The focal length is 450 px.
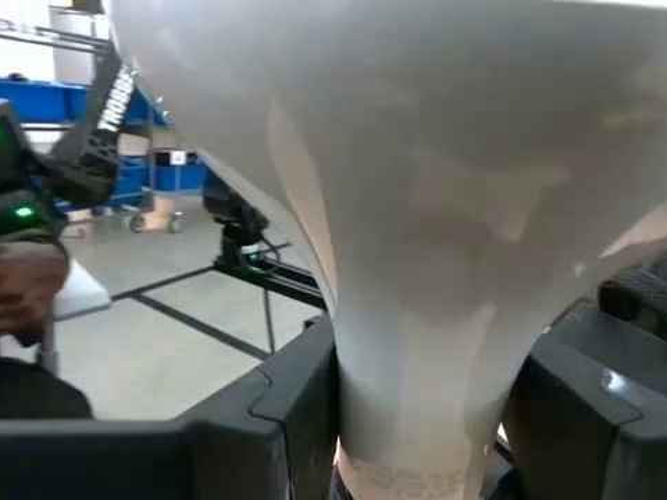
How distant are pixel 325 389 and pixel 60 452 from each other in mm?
47

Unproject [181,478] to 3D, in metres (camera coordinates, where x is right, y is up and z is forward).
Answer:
(-0.012, -0.018, 0.036)

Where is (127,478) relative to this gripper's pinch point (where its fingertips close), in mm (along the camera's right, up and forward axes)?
(-37, 1, -71)

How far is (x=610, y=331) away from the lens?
16.0 cm

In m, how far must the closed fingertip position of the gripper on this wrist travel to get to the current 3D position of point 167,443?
0.080

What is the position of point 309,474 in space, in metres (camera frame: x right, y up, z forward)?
(-0.004, -0.035, 0.071)

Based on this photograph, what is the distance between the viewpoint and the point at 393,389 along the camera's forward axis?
0.246 feet

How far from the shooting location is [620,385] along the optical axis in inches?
2.57

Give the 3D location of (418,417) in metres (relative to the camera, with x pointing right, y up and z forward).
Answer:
(0.015, -0.029, 0.076)

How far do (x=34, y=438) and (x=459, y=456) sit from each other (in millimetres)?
69

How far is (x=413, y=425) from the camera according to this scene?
0.077 metres

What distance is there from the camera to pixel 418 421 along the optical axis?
7.7 centimetres

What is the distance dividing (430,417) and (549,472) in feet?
0.074

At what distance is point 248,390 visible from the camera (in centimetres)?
6.8

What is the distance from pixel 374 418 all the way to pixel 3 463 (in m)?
0.057

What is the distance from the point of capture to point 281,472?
5.6cm

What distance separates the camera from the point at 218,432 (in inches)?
1.59

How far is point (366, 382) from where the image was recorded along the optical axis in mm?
78
